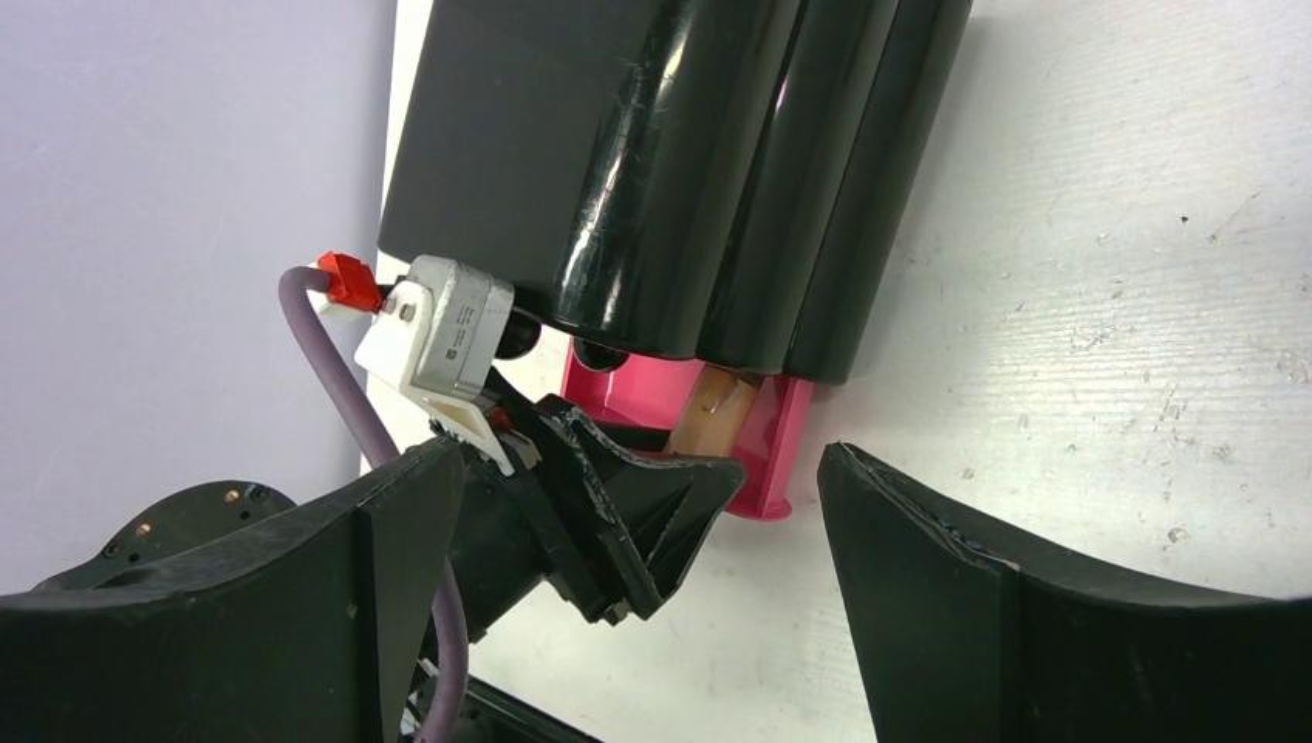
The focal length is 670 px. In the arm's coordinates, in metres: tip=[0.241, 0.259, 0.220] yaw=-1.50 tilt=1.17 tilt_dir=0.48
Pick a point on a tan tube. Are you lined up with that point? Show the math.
Tan tube: pixel (721, 398)
Spot straight below the gripper: (967, 457)
Offset right in the picture ~ -0.089 m
Offset up in the picture ~ 0.027 m
Picture right, in the arm's axes = (cos(yaw), sin(yaw)) = (cos(-1.50), sin(-1.50)) = (0.071, -0.997)
Picture up, in the arm's axes = (-sin(yaw), cos(yaw)) = (0.997, 0.071)
Move = offset right * picture right + offset up * picture up = -0.089 * (0.071, -0.997) + 0.027 * (0.997, 0.071) = (0.021, 0.091) m
New position = tip + move = (0.241, 0.259) + (0.021, 0.091) = (0.262, 0.350) m
Distance to move = sqrt(0.021**2 + 0.091**2) = 0.093 m
Lined up (within 0.02 m)? 0.093 >= 0.02, so no
